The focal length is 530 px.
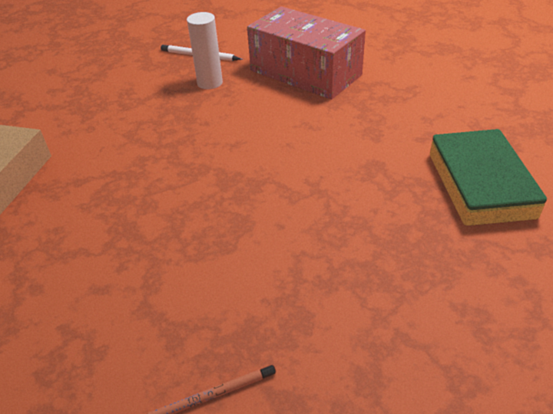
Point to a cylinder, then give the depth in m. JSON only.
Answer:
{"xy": [205, 50], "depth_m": 0.640}

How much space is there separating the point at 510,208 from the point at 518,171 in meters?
0.05

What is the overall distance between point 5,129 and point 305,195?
32.9cm

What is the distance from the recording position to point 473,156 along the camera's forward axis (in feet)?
1.70

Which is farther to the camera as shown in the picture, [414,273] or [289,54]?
[289,54]

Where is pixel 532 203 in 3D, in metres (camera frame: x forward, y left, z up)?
(0.471, -0.227, 0.003)

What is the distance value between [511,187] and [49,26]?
0.73m

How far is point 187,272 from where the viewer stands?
460 millimetres

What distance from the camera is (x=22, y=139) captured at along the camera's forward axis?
0.55 m

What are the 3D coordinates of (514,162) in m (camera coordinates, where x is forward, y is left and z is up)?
(0.507, -0.227, 0.042)

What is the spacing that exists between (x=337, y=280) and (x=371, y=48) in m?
0.41

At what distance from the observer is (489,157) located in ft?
1.69

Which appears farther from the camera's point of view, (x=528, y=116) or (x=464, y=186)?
(x=528, y=116)

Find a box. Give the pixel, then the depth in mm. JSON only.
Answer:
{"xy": [0, 167], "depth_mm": 517}

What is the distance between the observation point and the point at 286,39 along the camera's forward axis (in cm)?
63.6

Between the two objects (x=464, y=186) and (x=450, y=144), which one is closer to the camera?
(x=464, y=186)

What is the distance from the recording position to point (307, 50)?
2.053ft

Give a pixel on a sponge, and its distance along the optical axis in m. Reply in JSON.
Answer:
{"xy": [486, 177], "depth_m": 0.493}

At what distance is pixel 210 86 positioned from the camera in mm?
675

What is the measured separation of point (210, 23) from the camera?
2.043 ft
